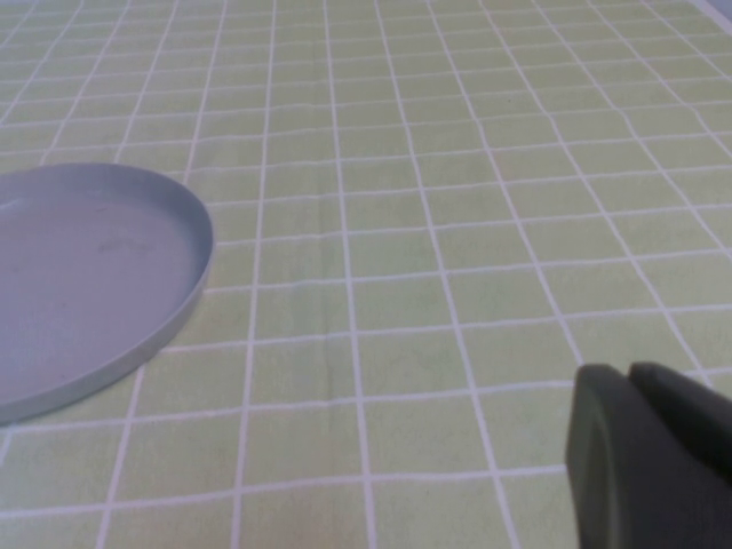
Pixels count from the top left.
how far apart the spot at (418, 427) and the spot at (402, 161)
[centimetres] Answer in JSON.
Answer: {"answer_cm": 20.3}
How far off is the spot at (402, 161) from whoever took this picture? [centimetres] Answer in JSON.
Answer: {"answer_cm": 43.8}
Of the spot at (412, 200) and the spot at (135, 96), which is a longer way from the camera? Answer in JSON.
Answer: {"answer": "spot at (135, 96)"}
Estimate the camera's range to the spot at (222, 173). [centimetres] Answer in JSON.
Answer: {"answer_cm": 43.8}
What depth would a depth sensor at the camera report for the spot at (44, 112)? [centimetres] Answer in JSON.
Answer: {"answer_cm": 50.4}
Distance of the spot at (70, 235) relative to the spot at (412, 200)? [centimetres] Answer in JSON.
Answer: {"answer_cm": 19.6}
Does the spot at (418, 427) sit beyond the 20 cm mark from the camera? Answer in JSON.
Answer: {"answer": true}
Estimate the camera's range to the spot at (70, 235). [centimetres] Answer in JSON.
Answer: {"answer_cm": 39.5}
